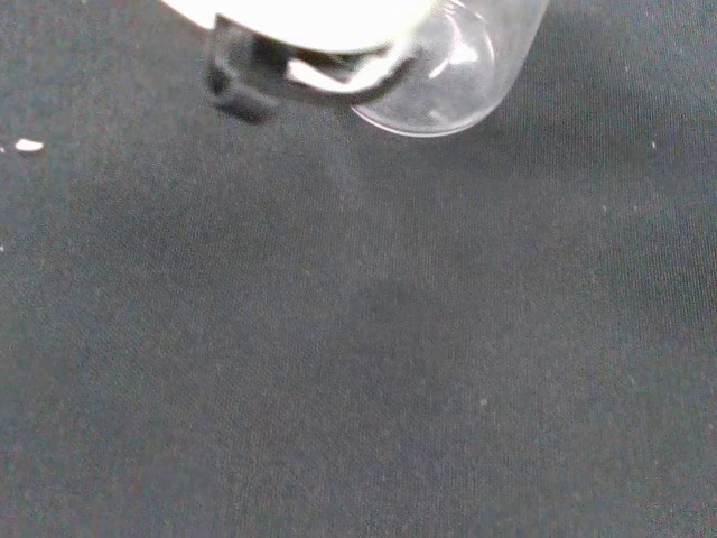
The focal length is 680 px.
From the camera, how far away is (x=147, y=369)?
0.142 meters

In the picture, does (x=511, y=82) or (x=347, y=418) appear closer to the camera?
(x=347, y=418)

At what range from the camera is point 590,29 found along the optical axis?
0.602ft

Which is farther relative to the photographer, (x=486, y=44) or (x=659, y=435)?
(x=486, y=44)

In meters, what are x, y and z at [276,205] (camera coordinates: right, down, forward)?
(-0.020, -0.015, 0.158)

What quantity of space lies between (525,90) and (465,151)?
0.025m

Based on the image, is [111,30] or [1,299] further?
[111,30]

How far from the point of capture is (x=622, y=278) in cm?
15.4

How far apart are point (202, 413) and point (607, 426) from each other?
82mm

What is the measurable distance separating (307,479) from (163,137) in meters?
0.087

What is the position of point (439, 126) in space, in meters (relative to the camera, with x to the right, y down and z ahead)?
(0.019, -0.036, 0.169)

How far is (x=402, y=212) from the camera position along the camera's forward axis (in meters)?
0.159

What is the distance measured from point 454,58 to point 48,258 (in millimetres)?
108

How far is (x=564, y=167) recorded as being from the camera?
16.6 cm

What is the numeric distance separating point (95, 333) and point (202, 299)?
0.074 ft

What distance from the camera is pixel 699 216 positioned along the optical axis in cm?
16.2

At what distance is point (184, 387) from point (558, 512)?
78mm

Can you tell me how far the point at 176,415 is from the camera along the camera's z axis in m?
0.138

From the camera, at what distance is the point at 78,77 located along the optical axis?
17.1cm

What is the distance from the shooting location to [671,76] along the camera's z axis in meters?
0.178

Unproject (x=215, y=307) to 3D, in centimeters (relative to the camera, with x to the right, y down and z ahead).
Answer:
(-3.2, 0.8, 14.8)
